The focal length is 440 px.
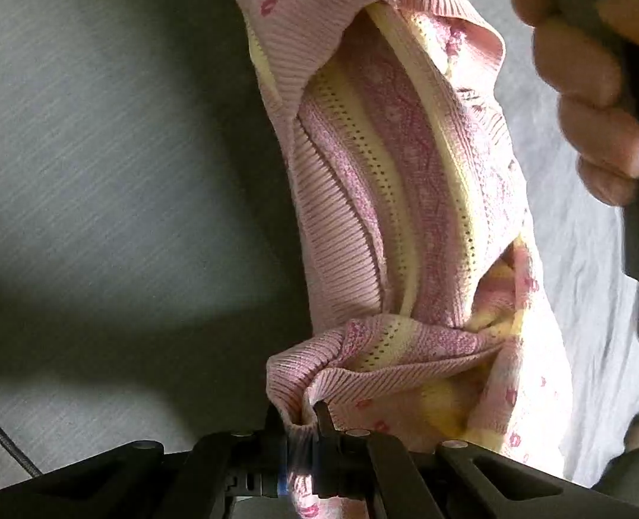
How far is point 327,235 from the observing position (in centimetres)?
13.0

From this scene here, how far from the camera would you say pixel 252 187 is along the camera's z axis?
13.9cm

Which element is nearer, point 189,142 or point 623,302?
point 189,142

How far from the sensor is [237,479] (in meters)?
0.091

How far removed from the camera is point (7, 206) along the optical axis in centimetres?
9.6

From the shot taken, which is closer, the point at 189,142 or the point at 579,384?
the point at 189,142

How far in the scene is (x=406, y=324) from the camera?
0.132 m

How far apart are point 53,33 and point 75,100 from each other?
0.023m

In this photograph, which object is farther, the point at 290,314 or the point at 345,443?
the point at 290,314

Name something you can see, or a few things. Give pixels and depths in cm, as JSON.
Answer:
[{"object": "pink knit garment", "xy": [392, 190], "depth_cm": 12.8}]

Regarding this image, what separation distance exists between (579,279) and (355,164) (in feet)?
0.851

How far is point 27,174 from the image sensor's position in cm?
9.8

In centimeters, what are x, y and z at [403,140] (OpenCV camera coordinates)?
(2.4, -3.5, 12.4)

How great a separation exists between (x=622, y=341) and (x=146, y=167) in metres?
0.502

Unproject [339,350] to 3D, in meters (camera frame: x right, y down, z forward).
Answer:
(0.006, 0.027, 0.130)

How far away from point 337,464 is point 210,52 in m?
0.124

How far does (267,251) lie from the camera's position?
0.468ft

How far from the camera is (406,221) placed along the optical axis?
129mm
